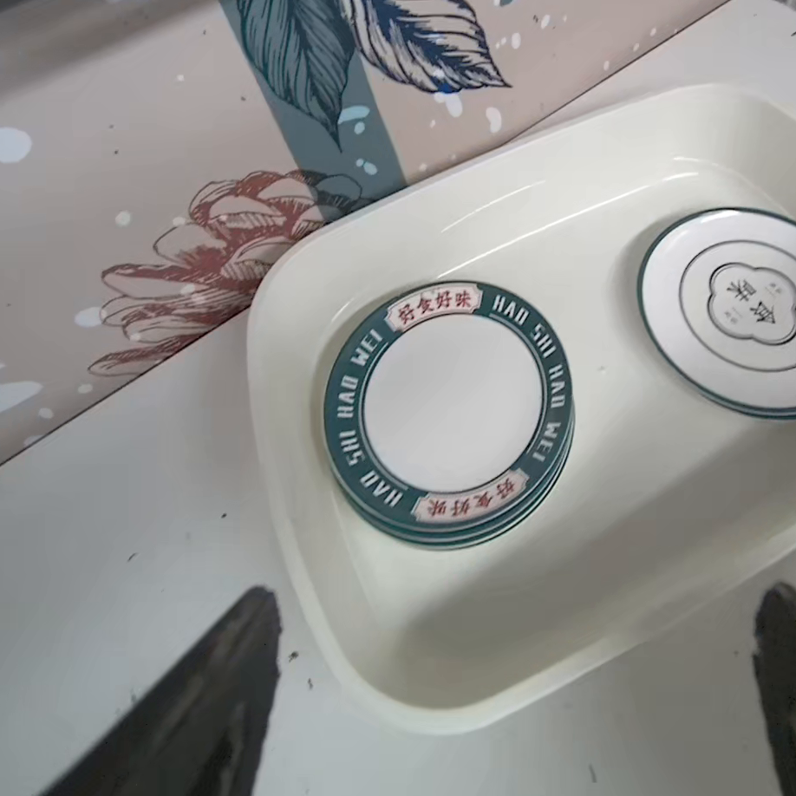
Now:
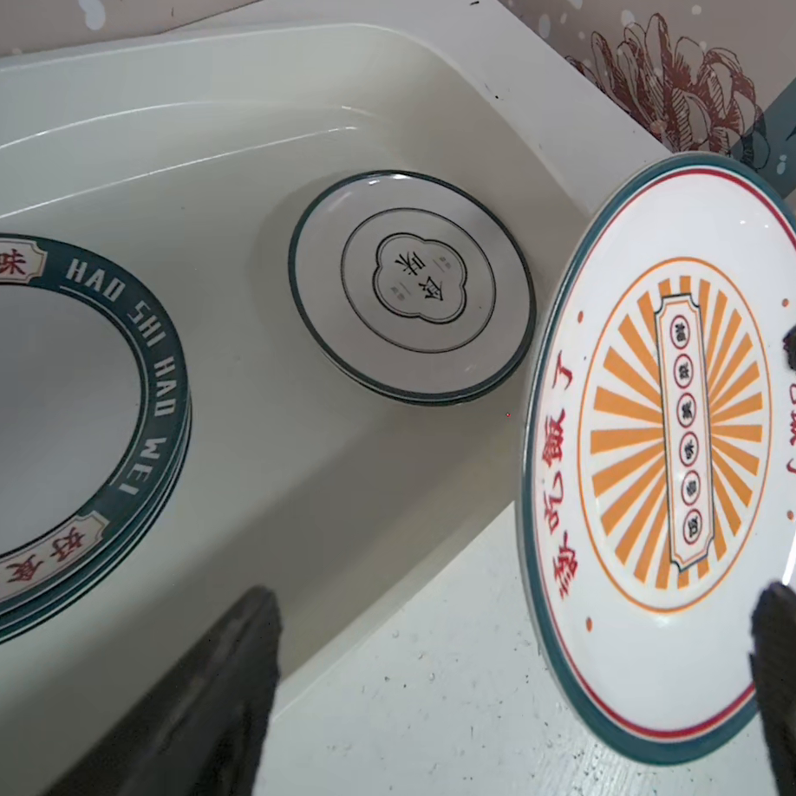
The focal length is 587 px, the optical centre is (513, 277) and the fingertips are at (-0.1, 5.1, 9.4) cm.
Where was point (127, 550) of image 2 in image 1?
[540, 499]
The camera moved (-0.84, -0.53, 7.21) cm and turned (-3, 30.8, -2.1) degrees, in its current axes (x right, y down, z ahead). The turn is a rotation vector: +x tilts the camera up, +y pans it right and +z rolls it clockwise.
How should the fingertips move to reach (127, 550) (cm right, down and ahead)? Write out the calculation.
In image 1: (540, 499)
Lens distortion: small
Without the rotation = (540, 499) rotated by (3, -30.8, 2.1) degrees = (192, 486)
Disparity in x = 192 − 127 = 65 px
Pixels from centre = 192 − 513 = -321 px
Depth = (focal length × move right − pixels from centre × move ahead) ÷ disparity = (587 × (-0.84) − (-321) × 7.21) ÷ 65 = (-493.08 − (-2314.41)) ÷ 65 = 1821.33 ÷ 65 = 28.0 cm
Right of the camera ≈ -18.5 cm
Down from the camera ≈ 12.2 cm
Offset = (right, down, depth) − fingertips = (-18.5, 12.2, 28.0) − (-0.1, 5.1, 9.4) = (-18.4, 7.1, 18.6) cm
Would the fingertips close on that exact spot? no
